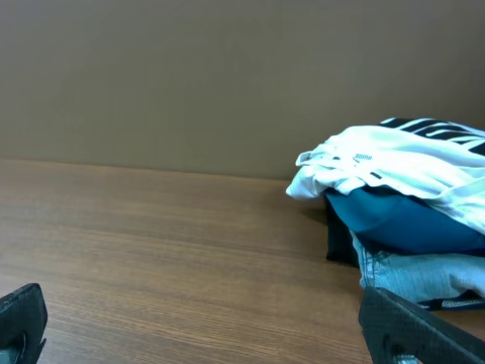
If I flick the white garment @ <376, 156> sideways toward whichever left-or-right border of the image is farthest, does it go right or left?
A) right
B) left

B) left

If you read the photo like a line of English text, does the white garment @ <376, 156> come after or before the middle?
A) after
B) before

A) after

